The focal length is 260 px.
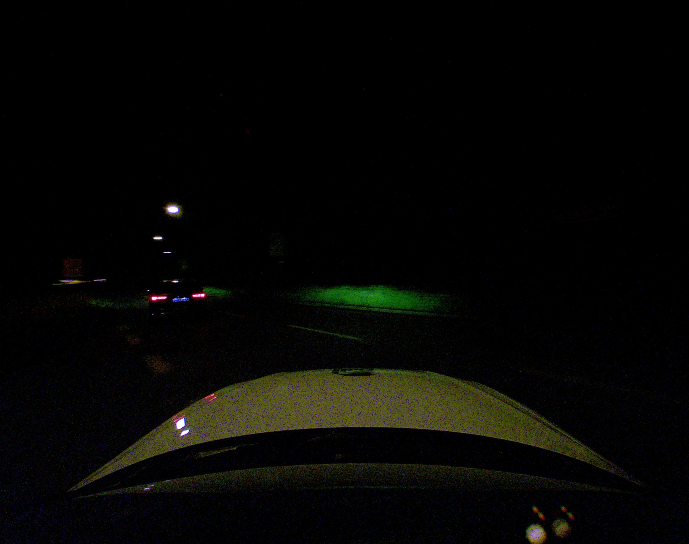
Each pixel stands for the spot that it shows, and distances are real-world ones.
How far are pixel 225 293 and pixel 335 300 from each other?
547 inches

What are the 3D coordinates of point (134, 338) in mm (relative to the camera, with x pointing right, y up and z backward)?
(-5787, -1817, -6935)

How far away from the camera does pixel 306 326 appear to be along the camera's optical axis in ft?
25.3

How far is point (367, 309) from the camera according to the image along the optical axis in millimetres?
10568

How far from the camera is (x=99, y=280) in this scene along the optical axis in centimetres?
7402

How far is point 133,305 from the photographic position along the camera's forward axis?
1760 cm

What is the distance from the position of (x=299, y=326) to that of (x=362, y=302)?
3885 mm

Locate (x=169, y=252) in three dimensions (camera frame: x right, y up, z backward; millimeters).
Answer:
(-41680, 4171, -59922)

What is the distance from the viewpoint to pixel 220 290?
945 inches

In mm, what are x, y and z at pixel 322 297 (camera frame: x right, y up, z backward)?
(-1360, -1343, -12933)

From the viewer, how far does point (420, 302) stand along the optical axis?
30.1 ft

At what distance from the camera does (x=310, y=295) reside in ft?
45.5

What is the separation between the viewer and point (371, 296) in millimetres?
10643

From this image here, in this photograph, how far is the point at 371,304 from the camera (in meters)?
10.7
